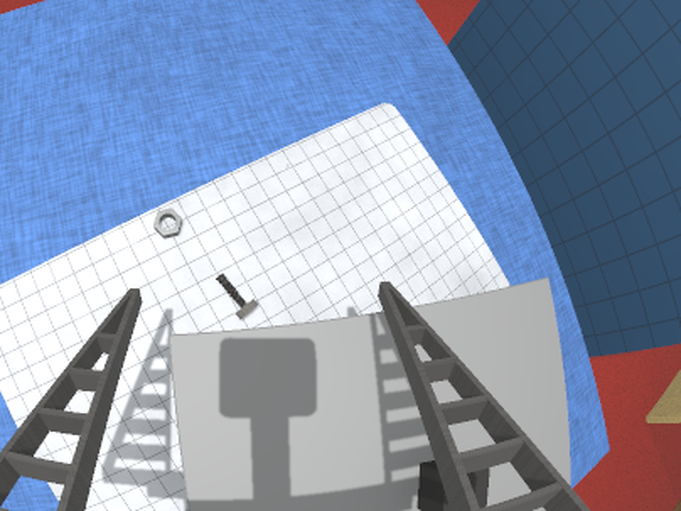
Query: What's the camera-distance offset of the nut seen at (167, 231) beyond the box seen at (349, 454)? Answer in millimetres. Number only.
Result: 53
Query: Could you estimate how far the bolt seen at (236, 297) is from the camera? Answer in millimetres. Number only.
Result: 240
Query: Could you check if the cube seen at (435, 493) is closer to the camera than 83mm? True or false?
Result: false
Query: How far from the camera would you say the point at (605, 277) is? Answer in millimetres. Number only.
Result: 542
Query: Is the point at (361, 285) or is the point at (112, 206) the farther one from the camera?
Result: point at (361, 285)
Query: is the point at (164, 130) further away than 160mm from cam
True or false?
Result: true
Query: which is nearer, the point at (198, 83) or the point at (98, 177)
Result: point at (98, 177)
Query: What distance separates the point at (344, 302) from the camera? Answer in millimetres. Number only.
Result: 271
